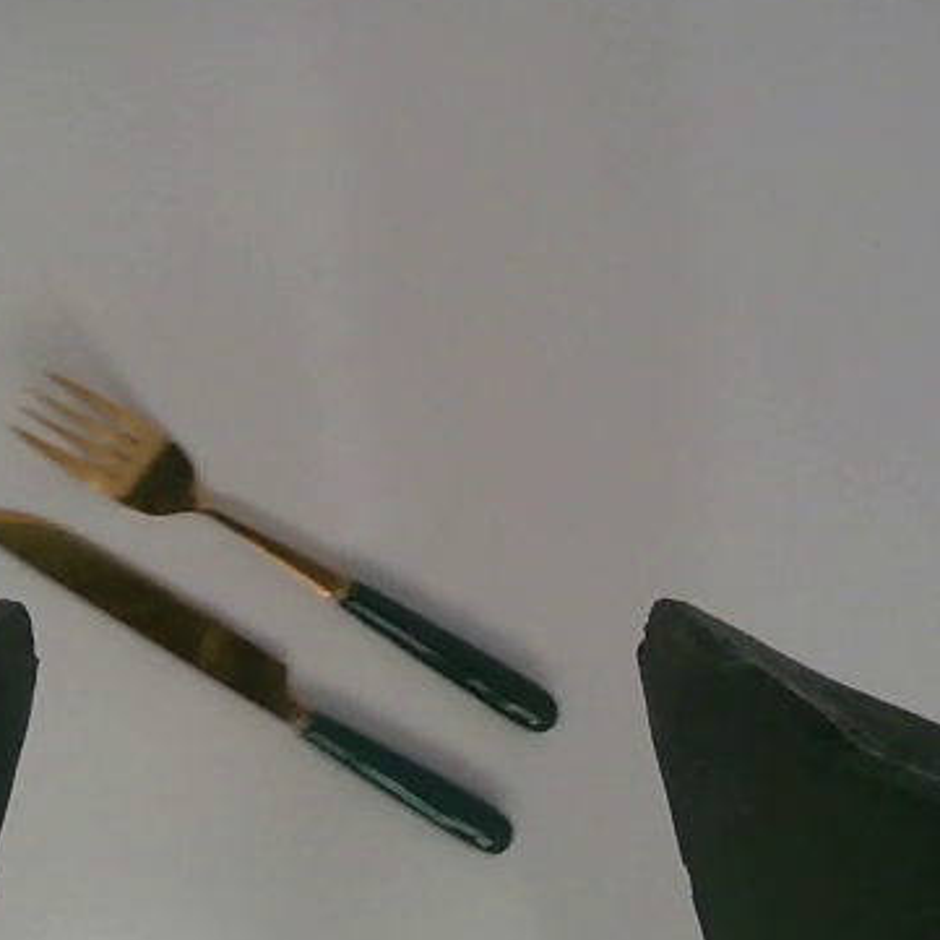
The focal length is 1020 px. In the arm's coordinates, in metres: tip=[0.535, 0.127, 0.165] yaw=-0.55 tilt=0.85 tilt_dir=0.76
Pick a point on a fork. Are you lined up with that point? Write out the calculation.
Fork: at (110, 443)
Where the gripper would land if it went straight down: (185, 520)
Error right in the image ≈ -0.022 m
Error up in the image ≈ 0.022 m
Image right, in the arm's axes = (cos(yaw), sin(yaw)) = (cos(-0.55), sin(-0.55)) = (0.853, -0.523)
Image up, in the arm's axes = (-sin(yaw), cos(yaw)) = (0.523, 0.853)
Move = error right · image right + error up · image up = -0.022 · (0.853, -0.523) + 0.022 · (0.523, 0.853) = (-0.007, 0.030) m
New position = tip + move = (0.535, 0.127) + (-0.007, 0.030) = (0.528, 0.157) m
Length of the move = √((-0.007)² + 0.030²) = 0.031 m
Lined up (within 0.02 m)? 0.031 ≥ 0.02, so no
